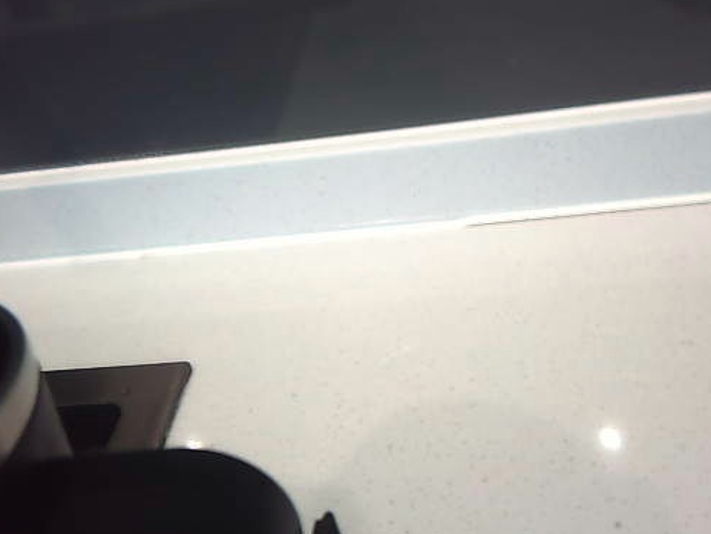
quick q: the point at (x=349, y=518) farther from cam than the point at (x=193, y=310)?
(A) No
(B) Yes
(A) No
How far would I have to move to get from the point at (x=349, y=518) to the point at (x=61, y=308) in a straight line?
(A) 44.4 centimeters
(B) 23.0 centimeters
(B) 23.0 centimeters
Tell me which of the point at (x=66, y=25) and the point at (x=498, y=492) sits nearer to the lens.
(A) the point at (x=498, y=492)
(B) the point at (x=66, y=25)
(A) the point at (x=498, y=492)
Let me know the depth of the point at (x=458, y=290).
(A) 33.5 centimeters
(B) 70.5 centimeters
(A) 33.5 centimeters
